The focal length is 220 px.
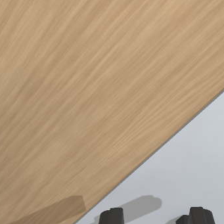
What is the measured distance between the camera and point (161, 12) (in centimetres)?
9.7

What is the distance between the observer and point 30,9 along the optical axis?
0.10 m

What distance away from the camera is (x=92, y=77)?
11.6cm

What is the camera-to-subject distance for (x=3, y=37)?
0.11m

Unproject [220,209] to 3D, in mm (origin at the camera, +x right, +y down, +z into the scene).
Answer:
(81, 73, 152)

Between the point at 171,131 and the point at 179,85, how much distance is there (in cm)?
2.9

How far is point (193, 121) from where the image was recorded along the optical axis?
4.68 inches

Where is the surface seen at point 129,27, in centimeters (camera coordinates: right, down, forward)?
(0.8, -3.7, 10.2)

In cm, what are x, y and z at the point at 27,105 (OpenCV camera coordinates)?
(-4.4, -0.3, 12.9)

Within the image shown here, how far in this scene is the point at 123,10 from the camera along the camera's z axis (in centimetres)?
9.9

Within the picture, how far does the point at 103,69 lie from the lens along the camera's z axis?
11.3 cm

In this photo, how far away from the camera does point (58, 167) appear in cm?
14.9

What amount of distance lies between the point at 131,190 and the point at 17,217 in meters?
0.09

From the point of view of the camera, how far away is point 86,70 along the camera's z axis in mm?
115
